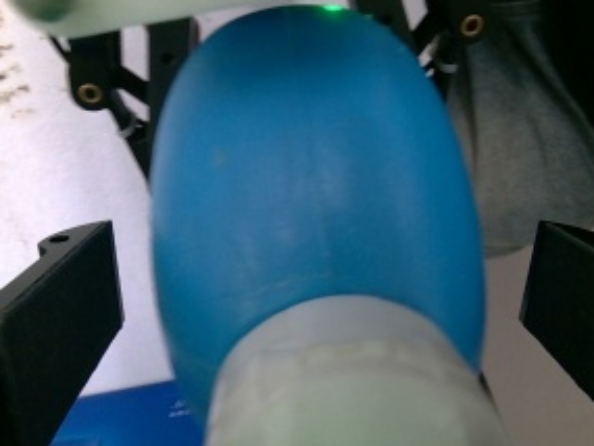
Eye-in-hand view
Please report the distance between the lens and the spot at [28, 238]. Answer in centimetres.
27.7
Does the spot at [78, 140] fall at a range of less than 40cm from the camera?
yes
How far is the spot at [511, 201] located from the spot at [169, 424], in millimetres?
331
